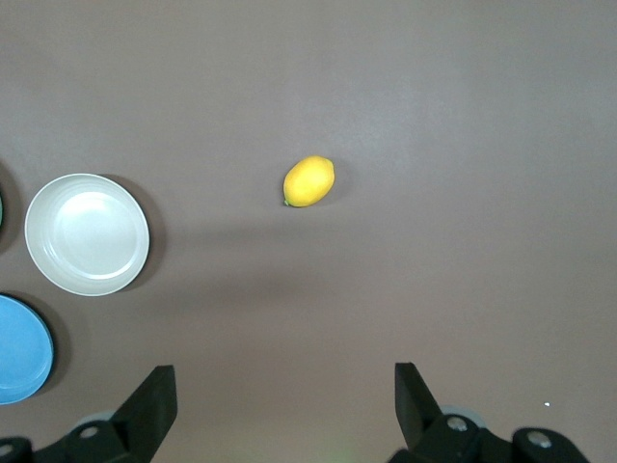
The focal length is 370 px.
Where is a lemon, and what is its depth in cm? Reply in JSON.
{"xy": [309, 180], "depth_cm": 53.7}
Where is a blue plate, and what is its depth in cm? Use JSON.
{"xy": [26, 347], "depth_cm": 62.9}
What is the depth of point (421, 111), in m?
0.57
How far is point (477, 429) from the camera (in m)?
0.10
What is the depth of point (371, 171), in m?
0.59
